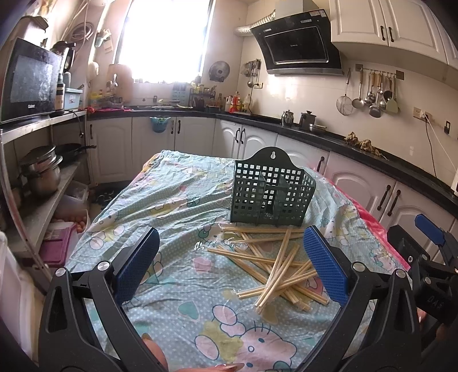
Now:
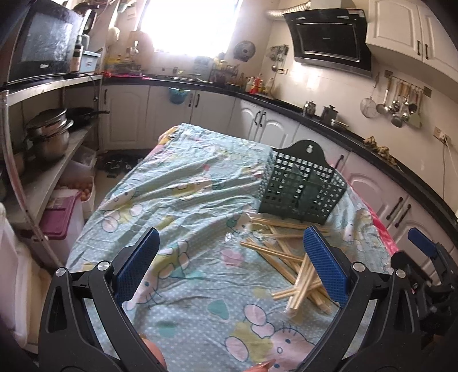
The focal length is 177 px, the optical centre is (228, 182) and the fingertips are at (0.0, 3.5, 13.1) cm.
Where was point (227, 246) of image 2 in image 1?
[198, 254]
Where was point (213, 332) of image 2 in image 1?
[183, 330]
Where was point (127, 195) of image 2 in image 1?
[110, 218]
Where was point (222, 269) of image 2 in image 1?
[193, 275]
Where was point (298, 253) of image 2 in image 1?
[271, 255]
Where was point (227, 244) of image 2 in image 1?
[199, 253]
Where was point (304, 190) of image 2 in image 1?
[276, 195]
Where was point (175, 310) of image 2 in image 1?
[149, 311]
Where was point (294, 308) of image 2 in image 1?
[259, 306]
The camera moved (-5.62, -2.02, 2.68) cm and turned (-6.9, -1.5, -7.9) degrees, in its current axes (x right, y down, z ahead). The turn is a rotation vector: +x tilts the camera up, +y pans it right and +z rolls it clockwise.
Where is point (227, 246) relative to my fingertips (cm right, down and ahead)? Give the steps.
Same point in image 1: (198, 254)
Lens distortion: too large to triangulate
Depth ≈ 26.9 cm
Right of the camera ≈ -0.3 cm
Down from the camera ≈ 10.2 cm
Offset = (right, down, depth) - fingertips = (-0.3, 10.2, 26.9) - (0.0, 3.5, 13.1) = (-0.3, 6.7, 13.8) cm
Is that point where the fingertips would close? no
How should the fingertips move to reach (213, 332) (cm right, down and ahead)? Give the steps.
Same point in image 1: (183, 330)
Lens distortion: significant, but it mostly cancels in the depth
Corrected for the turn = (183, 330) rotated by (6.9, 1.5, 7.9) degrees = (175, 290)
Disparity in y = 290 - 332 = -42 px
Pixels from centre = 290 - 182 = 108 px
Depth = (focal length × move down - pixels from centre × move ahead) / disparity = (177 × (-2.02) - 108 × 2.68) / (-42) = (-357.54 - 289.44) / (-42) = -646.98 / (-42) = 15.4 cm
Right of the camera ≈ -1.8 cm
Down from the camera ≈ 18.0 cm
Offset = (right, down, depth) - fingertips = (-1.8, 18.0, 15.4) - (0.0, 3.5, 13.1) = (-1.8, 14.5, 2.3) cm
Is that point where the fingertips would close? no
